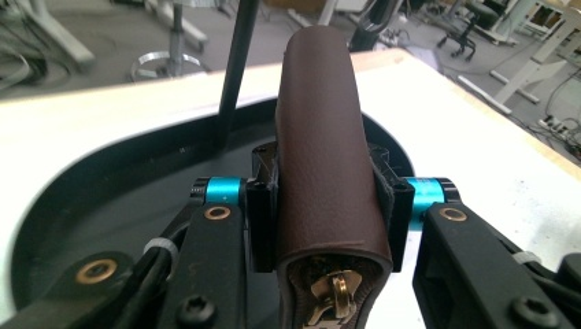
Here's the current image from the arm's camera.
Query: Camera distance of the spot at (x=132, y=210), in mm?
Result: Somewhere near 196mm.
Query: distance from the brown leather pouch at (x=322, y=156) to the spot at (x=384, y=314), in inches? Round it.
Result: Somewhere around 6in.
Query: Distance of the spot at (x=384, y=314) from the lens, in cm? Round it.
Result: It's roughly 20cm from the lens.
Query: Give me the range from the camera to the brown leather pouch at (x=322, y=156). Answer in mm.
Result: Estimated at 90mm.
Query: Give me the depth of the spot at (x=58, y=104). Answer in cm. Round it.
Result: About 24cm from the camera.
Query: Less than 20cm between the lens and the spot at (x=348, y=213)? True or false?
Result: True
